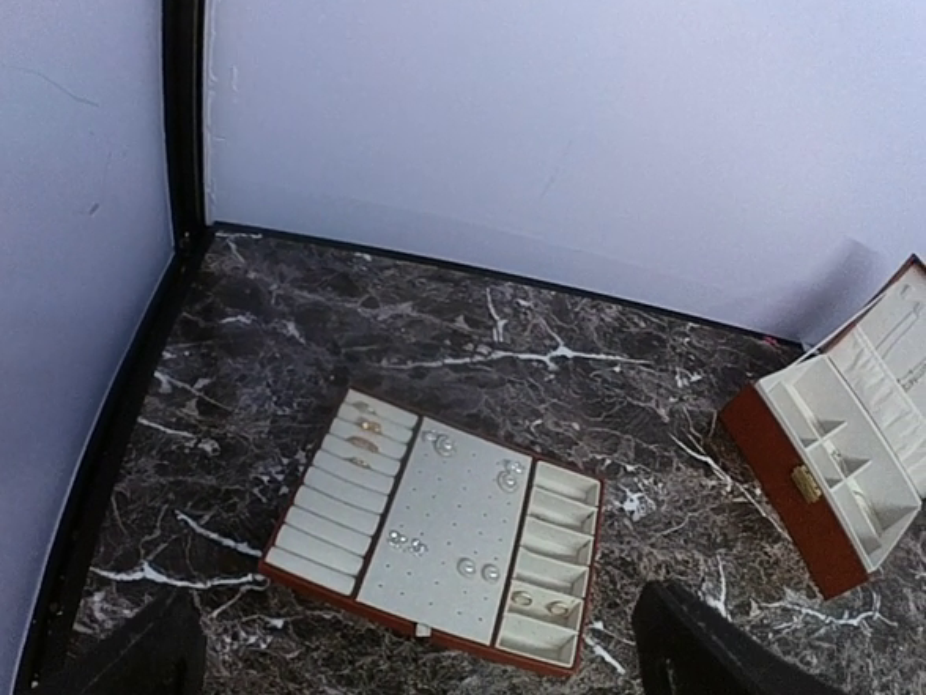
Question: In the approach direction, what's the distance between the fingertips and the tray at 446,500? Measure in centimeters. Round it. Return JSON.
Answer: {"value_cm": 22}

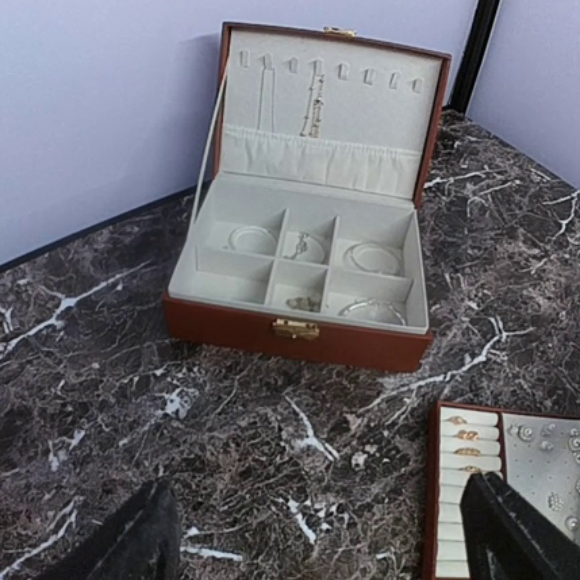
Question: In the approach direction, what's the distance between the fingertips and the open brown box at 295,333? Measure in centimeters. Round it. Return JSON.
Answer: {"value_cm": 26}

